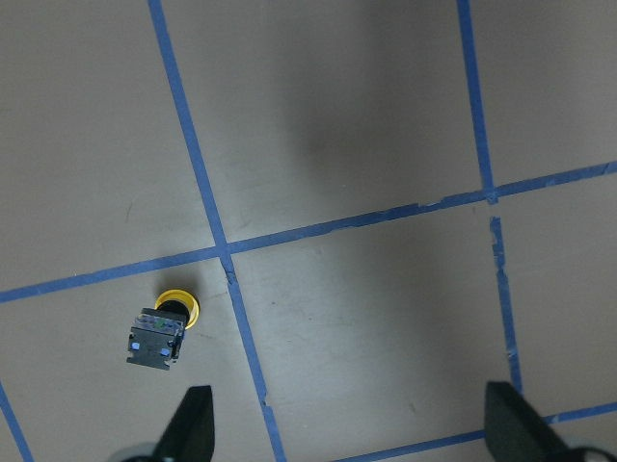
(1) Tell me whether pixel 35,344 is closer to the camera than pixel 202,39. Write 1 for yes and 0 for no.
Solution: 0
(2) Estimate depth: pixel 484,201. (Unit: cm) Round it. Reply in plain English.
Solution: The distance from the camera to pixel 484,201 is 40 centimeters.
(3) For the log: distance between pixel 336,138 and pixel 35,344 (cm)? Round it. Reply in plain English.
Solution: The estimated distance from pixel 35,344 to pixel 336,138 is 34 centimeters.
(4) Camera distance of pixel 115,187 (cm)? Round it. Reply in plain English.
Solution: The distance between the lens and pixel 115,187 is 39 centimeters.
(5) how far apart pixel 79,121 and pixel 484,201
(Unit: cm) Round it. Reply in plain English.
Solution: In the real scene, pixel 79,121 and pixel 484,201 are separated by 35 centimeters, point to point.
